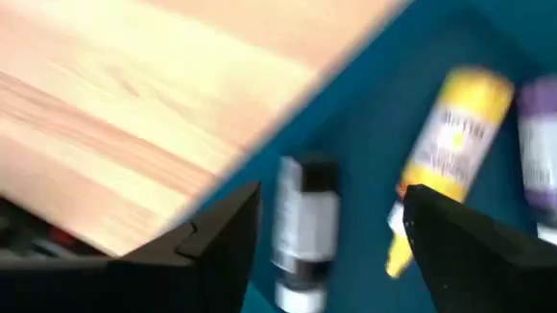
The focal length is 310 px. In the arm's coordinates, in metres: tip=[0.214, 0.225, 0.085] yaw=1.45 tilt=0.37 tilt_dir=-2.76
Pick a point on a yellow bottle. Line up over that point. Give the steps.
Yellow bottle: at (468, 113)
Spot straight below the gripper: (349, 163)
Offset right in the picture ≈ 0.064 m
Offset up in the picture ≈ 0.031 m
Picture right, in the arm's axes = (cos(yaw), sin(yaw)) = (cos(1.45), sin(1.45)) = (0.121, 0.993)
Picture up, in the arm's axes = (-sin(yaw), cos(yaw)) = (-0.993, 0.121)
Move = offset right · picture right + offset up · picture up = 0.064 · (0.121, 0.993) + 0.031 · (-0.993, 0.121) = (-0.023, 0.067) m
New position = tip + move = (0.214, 0.225) + (-0.023, 0.067) = (0.191, 0.292) m
Length of the move = √((-0.023)² + 0.067²) = 0.071 m
Lined up before the move (within 0.02 m)? 0.071 ≥ 0.02, so no
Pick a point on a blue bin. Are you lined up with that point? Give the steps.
Blue bin: at (517, 21)
Spot straight below the gripper: (349, 163)
Offset right in the picture ≈ 0.098 m
Offset up in the picture ≈ 0.087 m
Picture right, in the arm's axes = (cos(yaw), sin(yaw)) = (cos(1.45), sin(1.45)) = (0.121, 0.993)
Picture up, in the arm's axes = (-sin(yaw), cos(yaw)) = (-0.993, 0.121)
Move = offset right · picture right + offset up · picture up = 0.098 · (0.121, 0.993) + 0.087 · (-0.993, 0.121) = (-0.075, 0.108) m
New position = tip + move = (0.214, 0.225) + (-0.075, 0.108) = (0.139, 0.333) m
Length of the move = √((-0.075)² + 0.108²) = 0.131 m
Lined up (within 0.02 m)? 0.131 ≥ 0.02, so no
